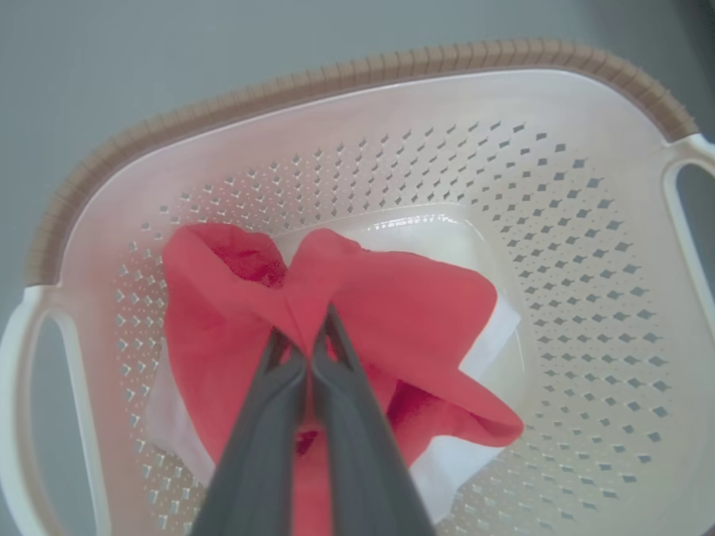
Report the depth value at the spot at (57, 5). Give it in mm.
331 mm.
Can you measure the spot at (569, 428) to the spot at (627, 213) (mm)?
121 mm.
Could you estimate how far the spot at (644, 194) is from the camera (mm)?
192 mm.
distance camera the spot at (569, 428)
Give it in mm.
224 mm.
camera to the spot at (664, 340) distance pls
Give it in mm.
194 mm.
